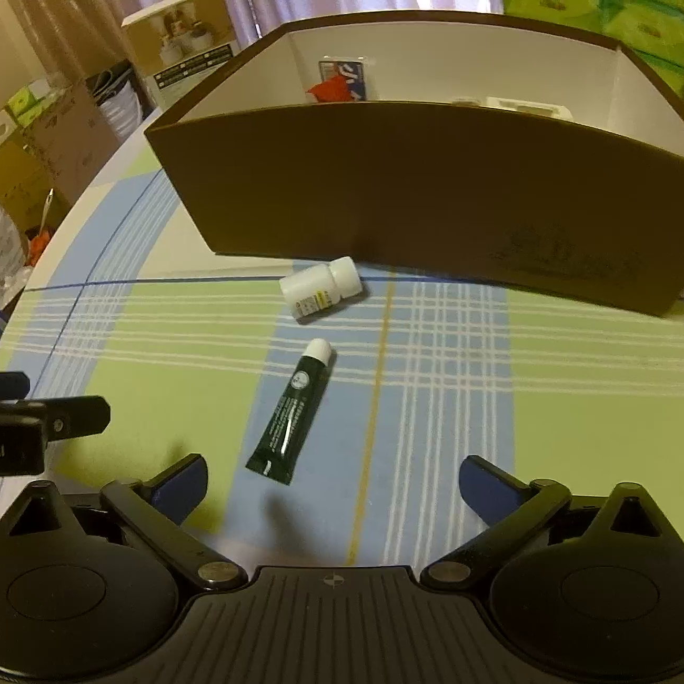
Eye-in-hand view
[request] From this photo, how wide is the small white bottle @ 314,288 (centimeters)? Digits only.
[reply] 2.7
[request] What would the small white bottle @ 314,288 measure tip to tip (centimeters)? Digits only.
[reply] 4.7
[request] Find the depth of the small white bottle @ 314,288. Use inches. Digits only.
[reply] 9.3
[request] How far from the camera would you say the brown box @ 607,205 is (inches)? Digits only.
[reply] 5.9
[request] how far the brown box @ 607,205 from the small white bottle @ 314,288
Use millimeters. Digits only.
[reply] 174
